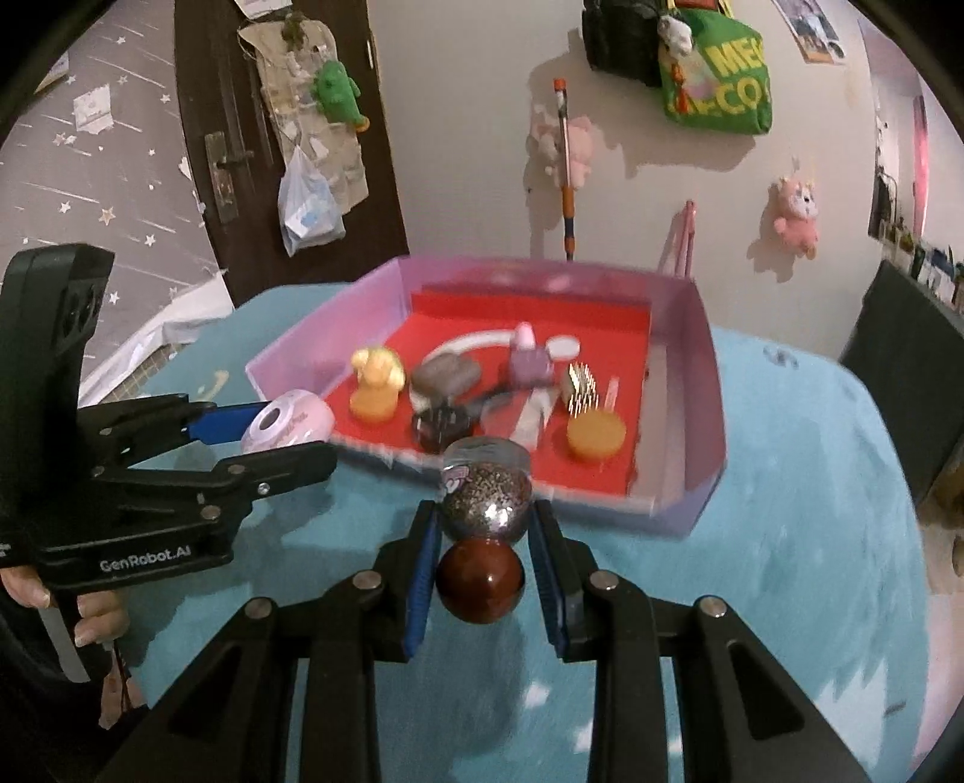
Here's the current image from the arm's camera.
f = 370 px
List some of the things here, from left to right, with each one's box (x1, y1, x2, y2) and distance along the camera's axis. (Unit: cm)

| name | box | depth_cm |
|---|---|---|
| pink box | [246, 257, 726, 537] | 22.2 |
| yellow toy figurine | [349, 346, 406, 425] | 27.5 |
| purple toy figurine | [509, 322, 554, 388] | 28.2 |
| pink plush toy | [531, 116, 593, 190] | 86.0 |
| gold hair claw clip | [562, 363, 599, 417] | 24.6 |

